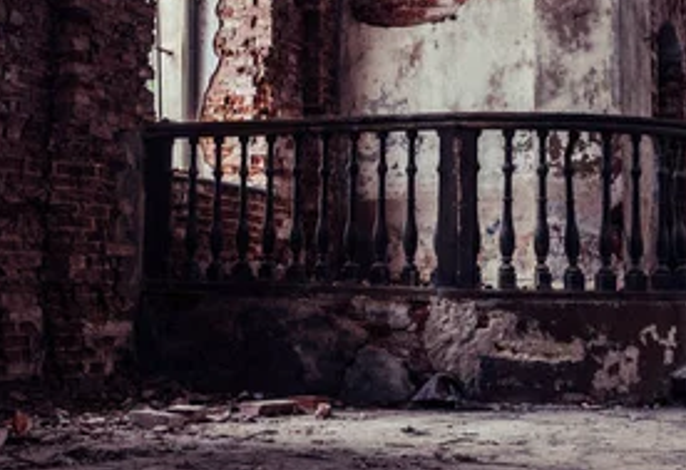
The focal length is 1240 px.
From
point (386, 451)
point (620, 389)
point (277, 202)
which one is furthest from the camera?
point (277, 202)

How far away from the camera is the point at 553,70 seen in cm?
947

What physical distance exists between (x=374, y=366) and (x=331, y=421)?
3.34ft

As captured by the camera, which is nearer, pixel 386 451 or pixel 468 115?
pixel 386 451

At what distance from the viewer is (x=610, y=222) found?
707 cm

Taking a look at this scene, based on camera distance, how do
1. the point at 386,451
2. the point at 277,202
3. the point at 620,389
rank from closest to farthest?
1. the point at 386,451
2. the point at 620,389
3. the point at 277,202

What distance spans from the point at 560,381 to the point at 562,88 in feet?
10.3

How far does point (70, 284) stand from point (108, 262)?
378 millimetres

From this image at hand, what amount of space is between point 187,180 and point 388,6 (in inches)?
114

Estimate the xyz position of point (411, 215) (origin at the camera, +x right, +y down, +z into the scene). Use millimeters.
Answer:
(369, -108, 6728)

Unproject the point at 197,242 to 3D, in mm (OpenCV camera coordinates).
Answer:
(-957, 49, 8121)

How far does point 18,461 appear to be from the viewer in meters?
4.54

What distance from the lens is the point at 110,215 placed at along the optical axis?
7422mm

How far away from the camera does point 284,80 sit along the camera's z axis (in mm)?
9790

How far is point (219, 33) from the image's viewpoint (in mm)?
9587

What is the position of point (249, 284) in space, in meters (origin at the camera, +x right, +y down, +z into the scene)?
(-0.56, 0.30, 7.41)

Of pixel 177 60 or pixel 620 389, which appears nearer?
pixel 620 389

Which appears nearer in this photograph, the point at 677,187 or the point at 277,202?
the point at 677,187

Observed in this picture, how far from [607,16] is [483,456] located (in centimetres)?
529

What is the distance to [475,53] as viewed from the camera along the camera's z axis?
32.2ft

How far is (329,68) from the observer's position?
33.7 ft

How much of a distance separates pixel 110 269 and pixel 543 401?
2648mm

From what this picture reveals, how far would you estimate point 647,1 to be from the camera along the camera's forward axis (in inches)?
410
